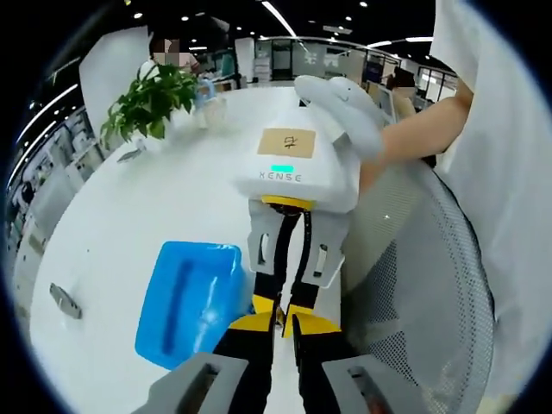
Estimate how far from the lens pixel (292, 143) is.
7.4 cm
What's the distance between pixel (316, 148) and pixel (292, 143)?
1.1 cm
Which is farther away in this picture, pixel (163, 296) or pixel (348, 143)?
pixel (163, 296)
